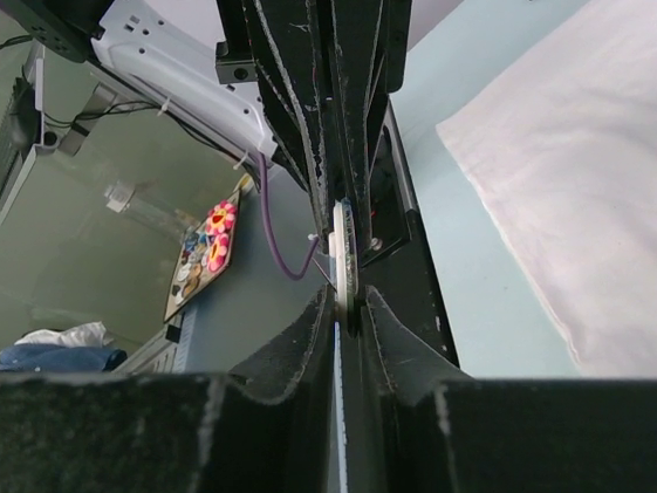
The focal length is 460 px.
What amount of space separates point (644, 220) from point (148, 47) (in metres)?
0.446

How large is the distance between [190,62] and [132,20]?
0.063 m

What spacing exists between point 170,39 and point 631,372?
47.0 centimetres

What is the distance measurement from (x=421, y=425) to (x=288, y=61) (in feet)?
0.405

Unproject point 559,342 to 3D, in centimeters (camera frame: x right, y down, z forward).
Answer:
(15.9, 6.6, 30.7)

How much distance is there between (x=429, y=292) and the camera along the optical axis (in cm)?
42.3

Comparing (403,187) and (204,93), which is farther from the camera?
(403,187)

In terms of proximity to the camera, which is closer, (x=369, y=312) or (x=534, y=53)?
(x=369, y=312)

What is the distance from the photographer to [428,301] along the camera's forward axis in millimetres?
418

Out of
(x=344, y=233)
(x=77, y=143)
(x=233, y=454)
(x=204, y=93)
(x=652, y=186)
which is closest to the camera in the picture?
(x=233, y=454)

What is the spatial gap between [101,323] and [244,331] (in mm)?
1289

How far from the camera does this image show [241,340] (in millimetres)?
663

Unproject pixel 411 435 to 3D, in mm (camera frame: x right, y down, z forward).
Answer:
(9, 20, 48)

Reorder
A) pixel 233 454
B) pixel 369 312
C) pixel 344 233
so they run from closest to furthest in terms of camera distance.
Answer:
pixel 233 454, pixel 369 312, pixel 344 233

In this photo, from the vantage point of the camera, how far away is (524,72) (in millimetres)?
470

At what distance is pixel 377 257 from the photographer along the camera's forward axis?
0.501 meters

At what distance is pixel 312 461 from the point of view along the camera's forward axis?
0.082 meters

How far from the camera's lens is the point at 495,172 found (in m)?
0.431

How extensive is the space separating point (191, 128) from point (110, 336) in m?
1.230

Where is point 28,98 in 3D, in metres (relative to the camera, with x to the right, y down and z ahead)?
(-0.428, -0.211, 0.666)

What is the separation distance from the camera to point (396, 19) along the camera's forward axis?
0.564 feet

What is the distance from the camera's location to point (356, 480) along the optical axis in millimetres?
378

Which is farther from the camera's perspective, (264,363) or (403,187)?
(403,187)
